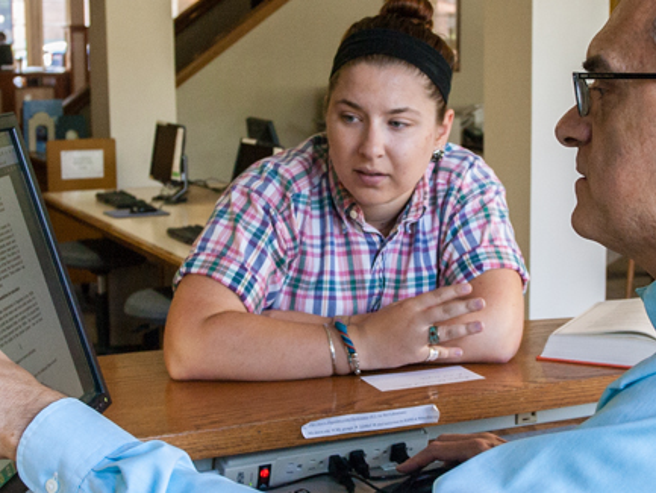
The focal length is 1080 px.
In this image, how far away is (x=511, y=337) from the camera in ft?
5.24

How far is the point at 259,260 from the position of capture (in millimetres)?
1665

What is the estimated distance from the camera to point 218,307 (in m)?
1.57

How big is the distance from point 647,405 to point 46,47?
1553cm

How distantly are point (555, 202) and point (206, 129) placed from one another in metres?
4.56

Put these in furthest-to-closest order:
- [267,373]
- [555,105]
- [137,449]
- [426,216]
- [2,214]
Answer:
[555,105], [426,216], [267,373], [2,214], [137,449]

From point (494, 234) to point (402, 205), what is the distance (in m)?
0.16

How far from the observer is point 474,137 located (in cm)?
781

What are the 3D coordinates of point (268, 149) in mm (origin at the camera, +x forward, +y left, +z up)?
(4193, 228, 376)

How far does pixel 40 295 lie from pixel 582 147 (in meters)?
0.56

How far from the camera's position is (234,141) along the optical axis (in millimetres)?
7580

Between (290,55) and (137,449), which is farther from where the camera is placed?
(290,55)

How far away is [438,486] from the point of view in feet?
2.67

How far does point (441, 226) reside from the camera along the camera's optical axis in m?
1.76

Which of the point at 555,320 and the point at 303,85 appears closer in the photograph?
the point at 555,320

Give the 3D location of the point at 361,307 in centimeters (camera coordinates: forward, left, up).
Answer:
(175, -5, -10)

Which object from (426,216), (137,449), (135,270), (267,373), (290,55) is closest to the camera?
(137,449)

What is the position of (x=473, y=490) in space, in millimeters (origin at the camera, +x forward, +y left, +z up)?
(788, -107, -179)

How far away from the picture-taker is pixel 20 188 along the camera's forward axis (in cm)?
109

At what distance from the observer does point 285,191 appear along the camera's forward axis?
174 centimetres

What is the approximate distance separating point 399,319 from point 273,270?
0.95ft

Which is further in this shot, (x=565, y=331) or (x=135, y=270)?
(x=135, y=270)

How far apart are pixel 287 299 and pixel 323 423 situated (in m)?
0.46
